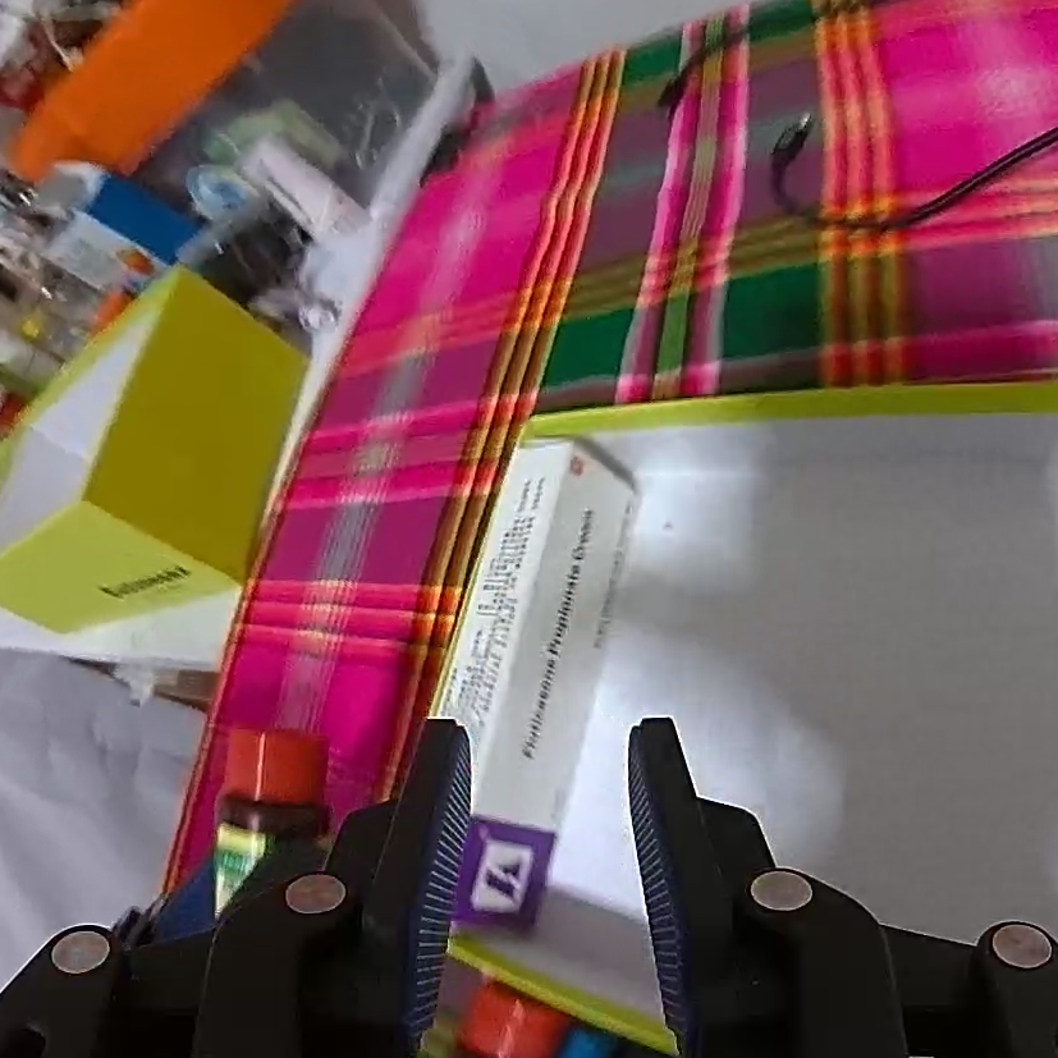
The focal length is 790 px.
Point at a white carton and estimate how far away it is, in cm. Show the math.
Location: (543, 628)
Endpoints: (447, 667), (593, 703)
Apparent size = √((593 - 447)² + (703 - 667)²) = 150 px
Physical size ≈ 4.2 cm
Distance = focal length · physical size / apparent size = 790 · 4.2 / 150 = 22.1 cm
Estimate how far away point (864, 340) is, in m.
0.220
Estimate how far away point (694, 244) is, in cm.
28.3
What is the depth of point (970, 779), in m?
0.154
